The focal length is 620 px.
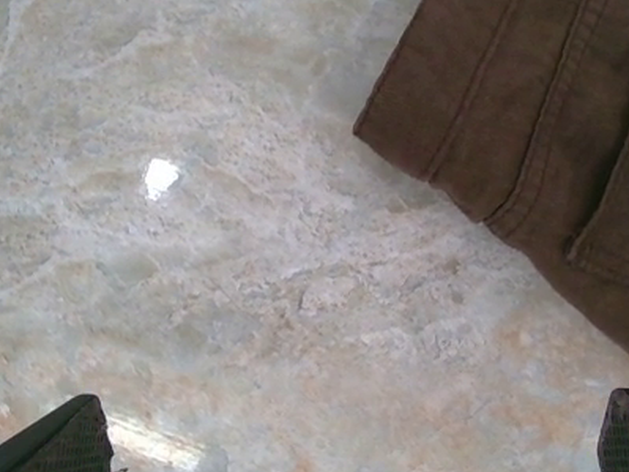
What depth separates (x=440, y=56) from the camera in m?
0.223

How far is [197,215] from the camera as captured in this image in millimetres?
256

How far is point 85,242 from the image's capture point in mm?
252

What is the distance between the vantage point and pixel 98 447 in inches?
3.74

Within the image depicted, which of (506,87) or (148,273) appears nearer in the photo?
(506,87)

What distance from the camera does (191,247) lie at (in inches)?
10.04

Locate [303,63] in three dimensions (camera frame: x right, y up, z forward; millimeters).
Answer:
(-5, 74, 264)

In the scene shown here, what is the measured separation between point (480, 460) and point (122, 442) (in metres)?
0.144

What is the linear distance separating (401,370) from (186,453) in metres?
0.092

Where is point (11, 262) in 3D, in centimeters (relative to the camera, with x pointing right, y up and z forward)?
(-12.0, -1.0, 25.0)

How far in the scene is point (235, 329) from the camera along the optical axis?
25.3cm

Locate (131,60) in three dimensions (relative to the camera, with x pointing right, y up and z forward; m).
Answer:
(-0.076, 0.073, 0.259)

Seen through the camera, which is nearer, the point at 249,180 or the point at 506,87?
the point at 506,87

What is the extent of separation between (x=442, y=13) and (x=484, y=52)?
2.2 centimetres

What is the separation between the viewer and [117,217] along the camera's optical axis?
0.833 ft

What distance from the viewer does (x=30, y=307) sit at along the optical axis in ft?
0.817

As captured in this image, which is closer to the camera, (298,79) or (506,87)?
(506,87)

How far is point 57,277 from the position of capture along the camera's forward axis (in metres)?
0.251

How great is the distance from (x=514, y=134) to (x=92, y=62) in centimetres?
17.4

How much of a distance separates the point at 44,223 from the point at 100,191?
0.025 meters

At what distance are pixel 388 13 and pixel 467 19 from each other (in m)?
0.050
